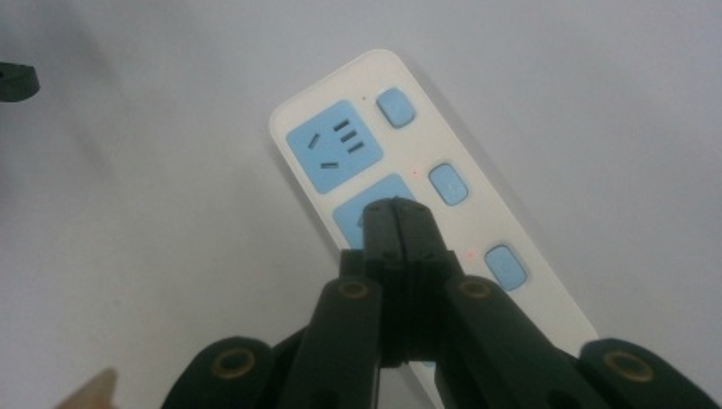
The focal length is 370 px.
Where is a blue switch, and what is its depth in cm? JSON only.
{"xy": [394, 104], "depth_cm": 16.9}
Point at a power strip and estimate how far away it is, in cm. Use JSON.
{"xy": [372, 149], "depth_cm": 16.6}
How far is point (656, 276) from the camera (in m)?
0.176
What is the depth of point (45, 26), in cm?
22.4
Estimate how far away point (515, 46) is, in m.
0.200
